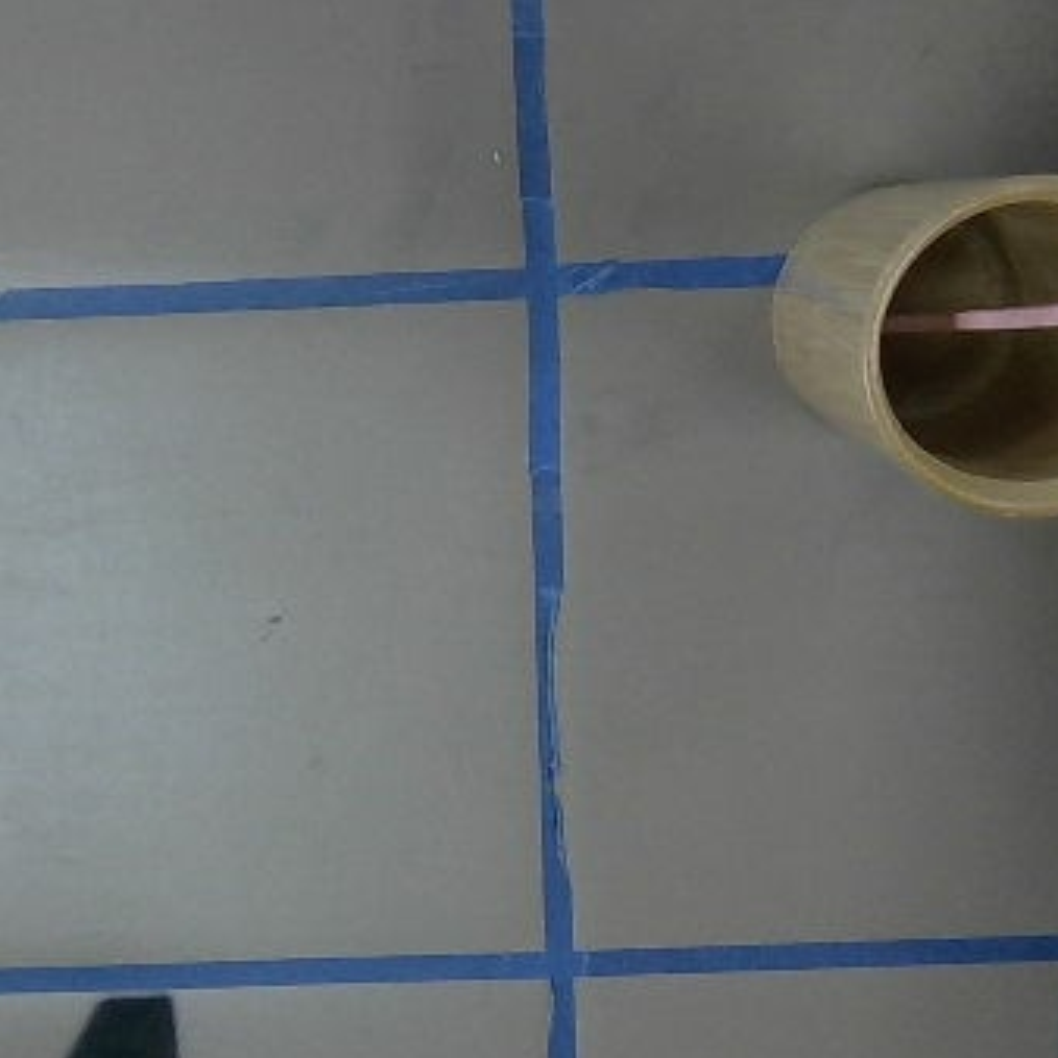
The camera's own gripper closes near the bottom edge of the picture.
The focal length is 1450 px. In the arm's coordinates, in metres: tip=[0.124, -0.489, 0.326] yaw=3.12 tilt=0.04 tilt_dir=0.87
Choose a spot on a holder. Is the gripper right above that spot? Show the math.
Holder: at (837, 333)
Spot straight below the gripper: (567, 546)
Offset right in the picture ~ 0.069 m
Offset up in the picture ~ 0.072 m
Picture right, in the arm's axes = (cos(yaw), sin(yaw)) = (cos(3.12), sin(3.12)) = (-1.000, 0.022)
Picture up, in the arm's axes = (-sin(yaw), cos(yaw)) = (-0.022, -1.000)
Move = offset right * picture right + offset up * picture up = 0.069 * (-1.000, 0.022) + 0.072 * (-0.022, -1.000) = (-0.071, -0.070) m
Goal = tip + move = (0.124, -0.489) + (-0.071, -0.070) = (0.053, -0.559) m
Length of the move = sqrt((-0.071)**2 + (-0.070)**2) = 0.100 m
Lined up (within 0.02 m)? 0.100 >= 0.02, so no
